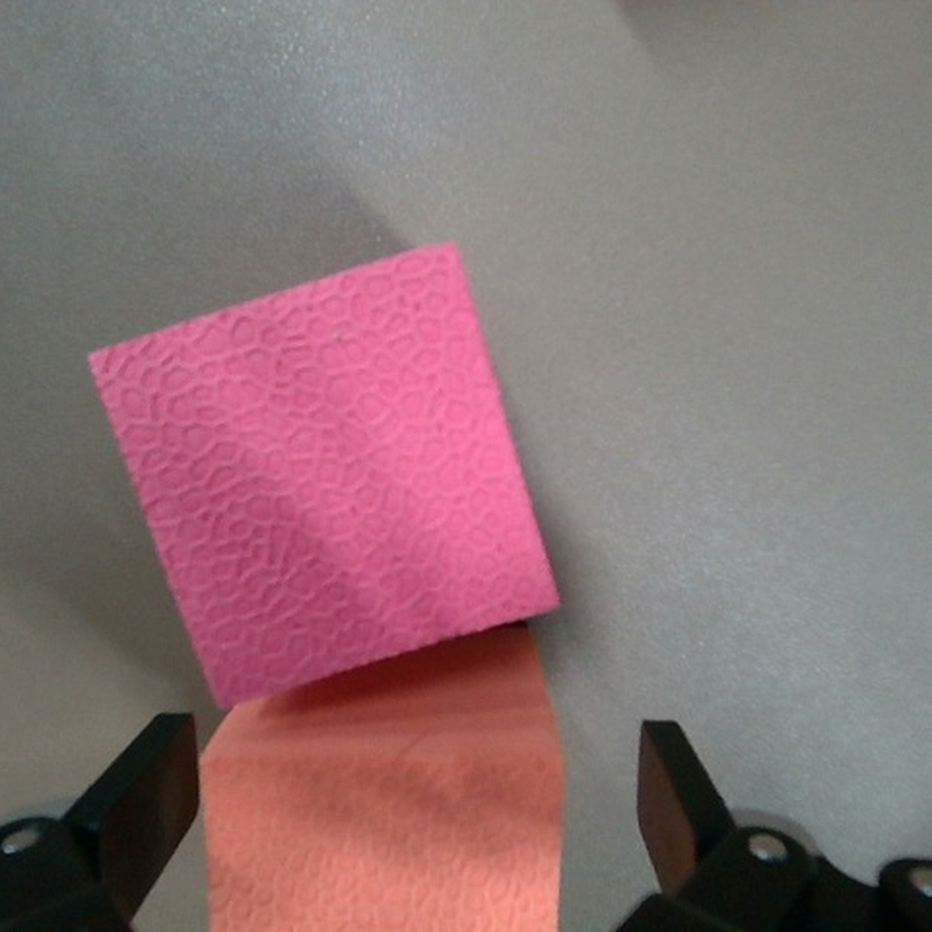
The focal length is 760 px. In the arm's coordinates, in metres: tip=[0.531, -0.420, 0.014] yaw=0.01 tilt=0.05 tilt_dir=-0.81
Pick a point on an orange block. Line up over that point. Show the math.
Orange block: pixel (383, 818)
Going straight down, the gripper lands at: (419, 759)
Offset right in the image ≈ -0.005 m
Offset up in the image ≈ 0.011 m, ignoring height (the point only appears below the landing spot because of the viewpoint)
Image right, in the arm's axes = (cos(yaw), sin(yaw)) = (cos(0.01), sin(0.01)) = (1.000, 0.010)
Image up, in the arm's axes = (-sin(yaw), cos(yaw)) = (-0.010, 1.000)
Move = offset right × image right + offset up × image up = -0.005 × (1.000, 0.010) + 0.011 × (-0.010, 1.000) = (-0.005, 0.011) m
Target = tip + move = (0.531, -0.420) + (-0.005, 0.011) = (0.526, -0.409) m
Length of the move = √((-0.005)² + 0.011²) = 0.012 m
Lined up before moving (within 0.02 m)? 0.012 < 0.02, so yes
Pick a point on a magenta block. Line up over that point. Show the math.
Magenta block: pixel (319, 496)
Going straight down, the gripper lands at: (419, 759)
Offset right in the image ≈ -0.012 m
Offset up in the image ≈ 0.064 m
Image right, in the arm's axes = (cos(yaw), sin(yaw)) = (cos(0.01), sin(0.01)) = (1.000, 0.010)
Image up, in the arm's axes = (-sin(yaw), cos(yaw)) = (-0.010, 1.000)
Move = offset right × image right + offset up × image up = -0.012 × (1.000, 0.010) + 0.064 × (-0.010, 1.000) = (-0.013, 0.064) m
Target = tip + move = (0.531, -0.420) + (-0.013, 0.064) = (0.518, -0.356) m
Length of the move = √((-0.013)² + 0.064²) = 0.065 m
Lined up before moving (within 0.02 m)? 0.065 ≥ 0.02, so no
